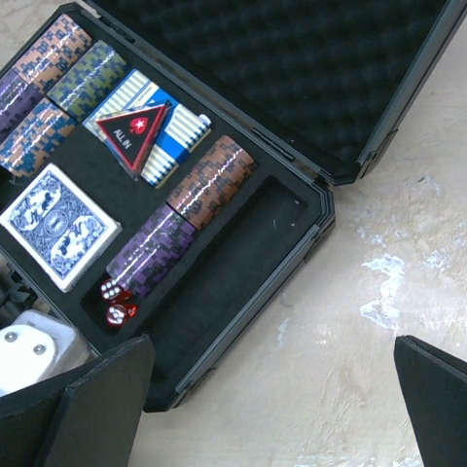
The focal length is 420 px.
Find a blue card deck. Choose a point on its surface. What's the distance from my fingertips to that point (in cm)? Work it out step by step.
Where the fingertips would meet: at (273, 342), depth: about 14.6 cm
Blue card deck: at (53, 219), depth: about 34.0 cm
Ahead = object depth - fingertip depth = 34.0 - 14.6 = 19.4 cm
Right of the fingertips: about -18.1 cm
Down from the fingertips: about -5.2 cm
Straight-line distance = sqrt(ahead^2 + right^2 + down^2) = sqrt(19.4^2 + (-18.1)^2 + (-5.2)^2) = 27.0 cm
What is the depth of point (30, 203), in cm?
34.7
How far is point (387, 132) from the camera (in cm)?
29.3
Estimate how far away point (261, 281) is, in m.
0.309
